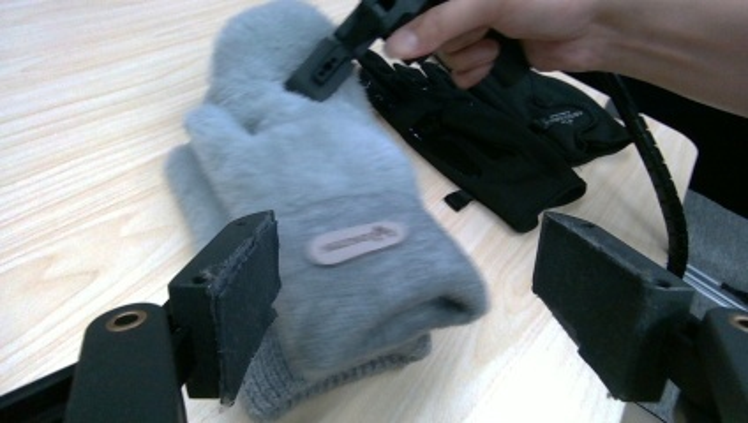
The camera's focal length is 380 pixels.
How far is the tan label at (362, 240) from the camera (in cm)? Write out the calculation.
Physical span: about 4.1 cm
Edge pixels: (307, 254), (405, 230)
Span in the image = sqrt((405 - 307)^2 + (254 - 230)^2) = 101 px
Distance = focal length * physical span / span in the image = 380 * 4.1 / 101 = 15.4 cm
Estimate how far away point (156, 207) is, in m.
0.217
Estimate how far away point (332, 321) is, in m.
0.142
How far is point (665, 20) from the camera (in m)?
0.194
